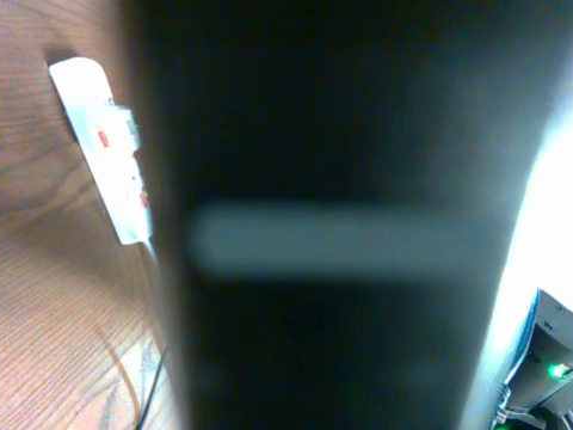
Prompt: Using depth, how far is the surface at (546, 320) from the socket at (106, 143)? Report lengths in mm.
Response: approx. 399 mm

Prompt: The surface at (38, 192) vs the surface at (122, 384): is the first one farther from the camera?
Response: no

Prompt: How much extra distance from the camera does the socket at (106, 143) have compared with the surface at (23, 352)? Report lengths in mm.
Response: approx. 88 mm

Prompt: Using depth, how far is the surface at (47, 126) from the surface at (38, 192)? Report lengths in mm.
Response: approx. 71 mm

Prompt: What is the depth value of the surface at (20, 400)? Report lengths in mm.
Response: approx. 301 mm

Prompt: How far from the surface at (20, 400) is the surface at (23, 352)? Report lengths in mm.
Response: approx. 35 mm

